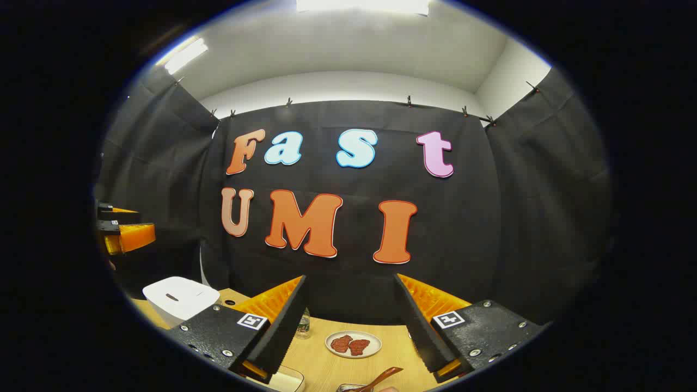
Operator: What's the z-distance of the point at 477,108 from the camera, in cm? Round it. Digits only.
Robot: 107
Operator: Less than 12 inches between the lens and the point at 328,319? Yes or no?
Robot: no
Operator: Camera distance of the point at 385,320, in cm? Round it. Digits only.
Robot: 60
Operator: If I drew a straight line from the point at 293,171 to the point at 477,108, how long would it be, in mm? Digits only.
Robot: 1691
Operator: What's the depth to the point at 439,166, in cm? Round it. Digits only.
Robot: 71
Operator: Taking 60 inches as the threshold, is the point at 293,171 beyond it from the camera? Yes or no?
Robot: no
